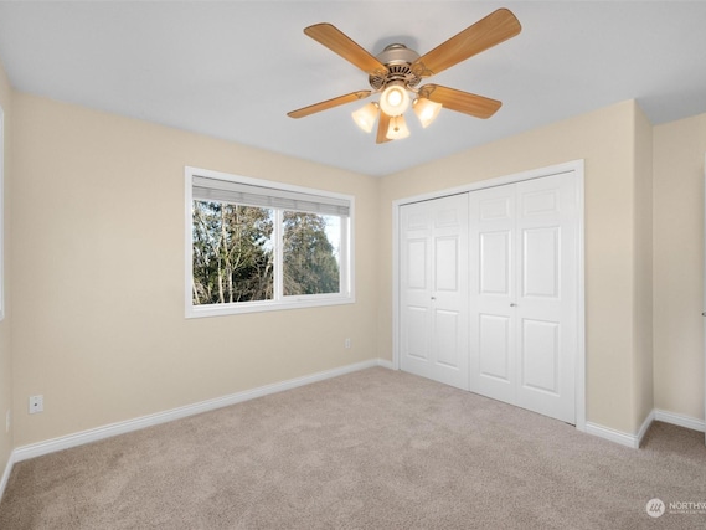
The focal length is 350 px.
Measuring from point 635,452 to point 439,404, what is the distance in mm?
1338

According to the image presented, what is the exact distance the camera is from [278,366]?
342cm

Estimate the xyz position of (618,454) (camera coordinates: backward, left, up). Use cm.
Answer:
(-232, -172, -124)

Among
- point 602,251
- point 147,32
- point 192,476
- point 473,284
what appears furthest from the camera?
point 473,284

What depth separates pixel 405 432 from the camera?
2.59m

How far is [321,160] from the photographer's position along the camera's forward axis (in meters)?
3.67

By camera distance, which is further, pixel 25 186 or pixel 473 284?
pixel 473 284

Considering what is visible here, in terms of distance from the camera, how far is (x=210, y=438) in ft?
8.07

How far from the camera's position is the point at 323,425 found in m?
2.70

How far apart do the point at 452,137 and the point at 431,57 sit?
5.26 feet

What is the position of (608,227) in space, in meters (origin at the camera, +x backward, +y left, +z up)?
(-2.56, -1.83, 0.27)

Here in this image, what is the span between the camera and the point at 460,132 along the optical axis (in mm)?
2952

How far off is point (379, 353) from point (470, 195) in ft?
7.10

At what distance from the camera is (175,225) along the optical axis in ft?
9.15

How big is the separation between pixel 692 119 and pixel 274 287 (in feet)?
12.1

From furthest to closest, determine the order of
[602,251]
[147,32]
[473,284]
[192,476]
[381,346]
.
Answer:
[381,346] > [473,284] > [602,251] > [192,476] > [147,32]

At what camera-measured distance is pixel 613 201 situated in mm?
2532

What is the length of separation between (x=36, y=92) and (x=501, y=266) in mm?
3712

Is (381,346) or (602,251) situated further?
(381,346)

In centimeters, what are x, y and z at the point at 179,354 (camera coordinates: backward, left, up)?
(-280, 143, -73)

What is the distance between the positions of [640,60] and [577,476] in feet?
7.82

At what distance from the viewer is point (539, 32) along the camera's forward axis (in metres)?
1.72

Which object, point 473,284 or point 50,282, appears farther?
point 473,284
